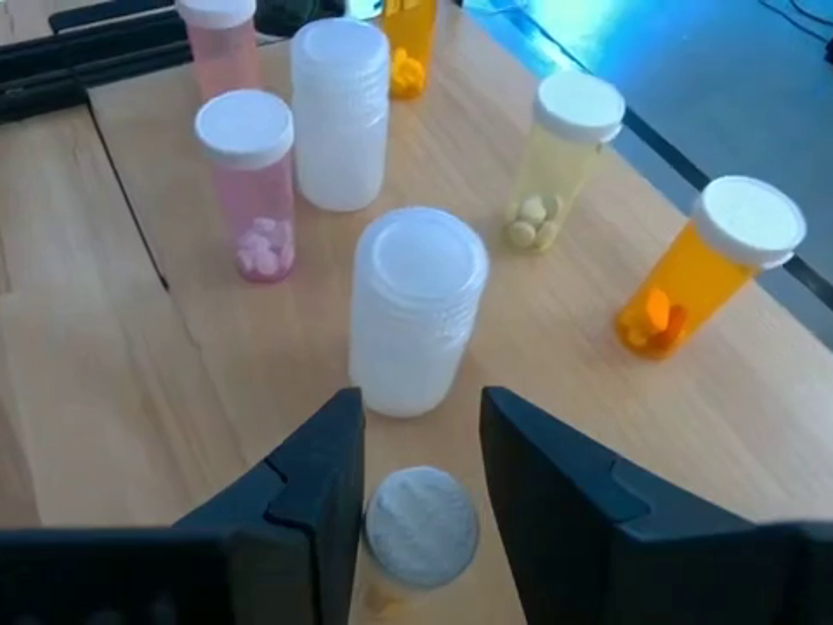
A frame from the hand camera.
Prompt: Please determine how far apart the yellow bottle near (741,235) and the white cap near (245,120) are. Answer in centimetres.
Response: 13.4cm

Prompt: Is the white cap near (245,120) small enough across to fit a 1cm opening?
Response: no

